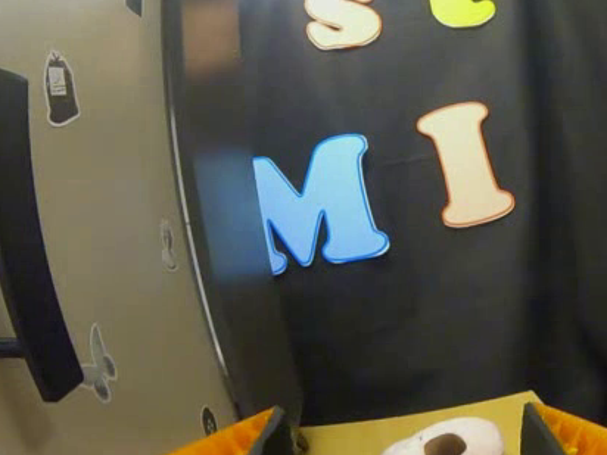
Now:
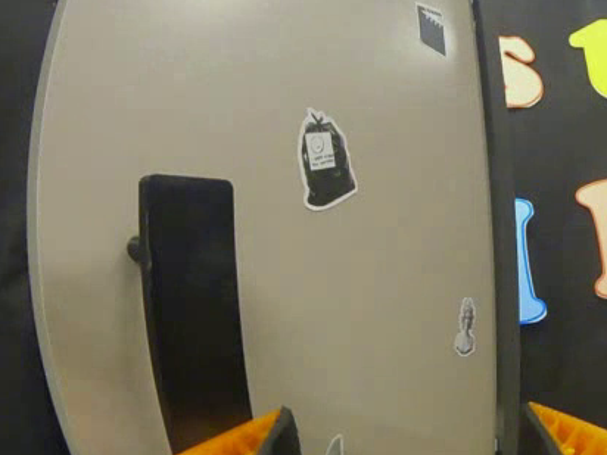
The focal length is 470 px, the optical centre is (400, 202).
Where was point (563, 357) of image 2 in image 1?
[415, 291]
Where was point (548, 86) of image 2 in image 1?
[387, 22]
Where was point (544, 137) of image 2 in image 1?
[380, 71]
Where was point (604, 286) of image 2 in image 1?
[452, 215]
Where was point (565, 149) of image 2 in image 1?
[402, 81]
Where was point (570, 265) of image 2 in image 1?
[414, 196]
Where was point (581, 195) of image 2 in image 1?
[422, 124]
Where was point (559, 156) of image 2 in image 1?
[395, 88]
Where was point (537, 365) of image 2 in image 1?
[388, 300]
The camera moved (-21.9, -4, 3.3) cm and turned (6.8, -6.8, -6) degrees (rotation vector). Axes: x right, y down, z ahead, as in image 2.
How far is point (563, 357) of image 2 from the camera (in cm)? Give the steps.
Same point in image 1: (415, 291)
Lens distortion: too large to triangulate
Depth ≈ 87.3 cm
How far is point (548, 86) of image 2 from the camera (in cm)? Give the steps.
Same point in image 1: (387, 22)
Lens distortion: too large to triangulate
Depth ≈ 105.4 cm
